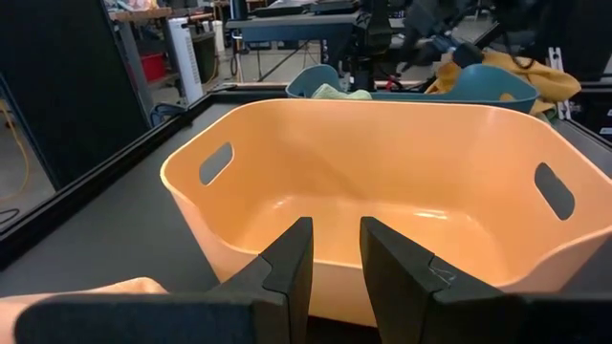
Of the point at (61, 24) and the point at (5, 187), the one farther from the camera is the point at (5, 187).
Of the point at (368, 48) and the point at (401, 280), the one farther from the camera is the point at (368, 48).
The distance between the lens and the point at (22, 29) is one hundred twenty-six centimetres.
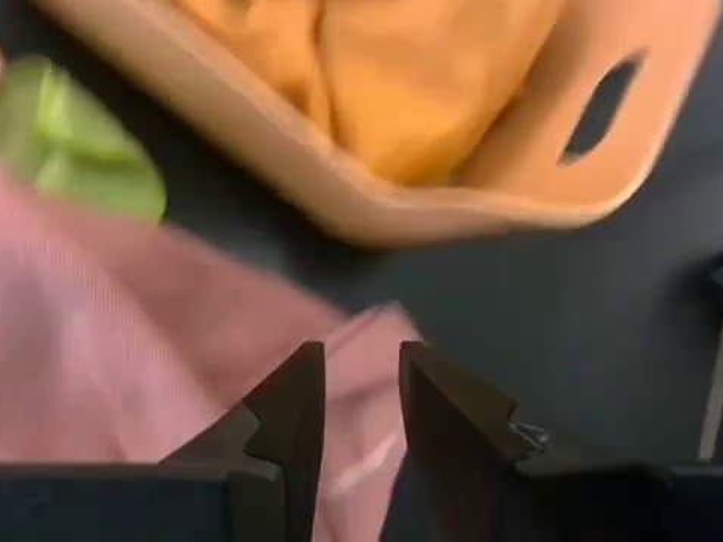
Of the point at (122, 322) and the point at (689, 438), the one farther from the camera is the point at (689, 438).
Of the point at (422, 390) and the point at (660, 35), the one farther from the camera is the point at (660, 35).
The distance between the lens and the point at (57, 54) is twenty centimetres.
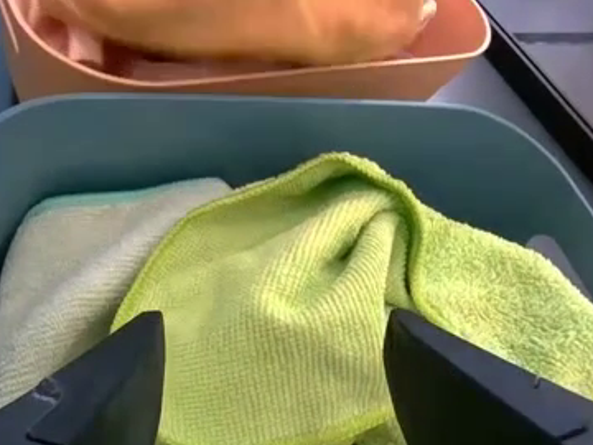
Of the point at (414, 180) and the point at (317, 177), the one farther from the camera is the point at (414, 180).
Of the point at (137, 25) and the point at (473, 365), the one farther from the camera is the point at (137, 25).
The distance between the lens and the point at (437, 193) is thirty-two centimetres.
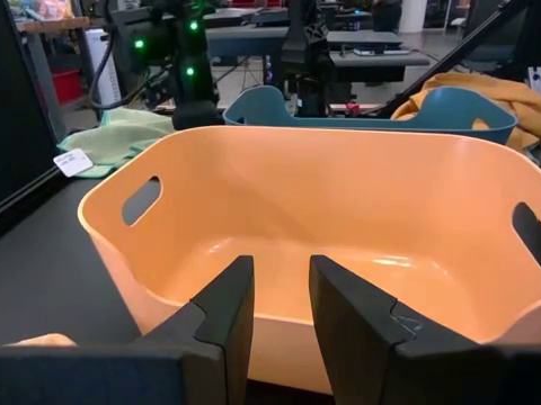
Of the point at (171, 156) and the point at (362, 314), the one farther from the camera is the point at (171, 156).
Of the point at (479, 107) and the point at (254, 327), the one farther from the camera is the point at (479, 107).
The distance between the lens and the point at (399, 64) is one hundred nine centimetres.
